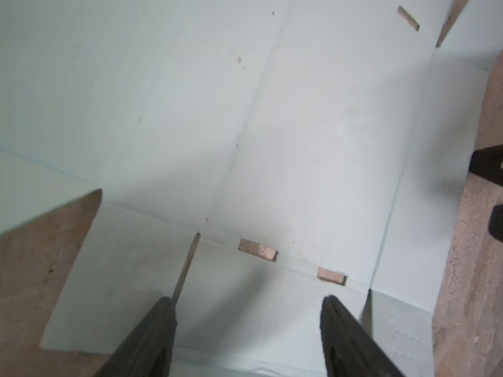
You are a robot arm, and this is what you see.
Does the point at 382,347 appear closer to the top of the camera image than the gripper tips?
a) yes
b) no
b)
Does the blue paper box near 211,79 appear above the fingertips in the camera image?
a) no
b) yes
b)
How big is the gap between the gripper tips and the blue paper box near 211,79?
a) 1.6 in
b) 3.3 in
b)
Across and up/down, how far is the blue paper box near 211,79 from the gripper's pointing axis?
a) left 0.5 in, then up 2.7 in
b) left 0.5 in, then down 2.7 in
a)
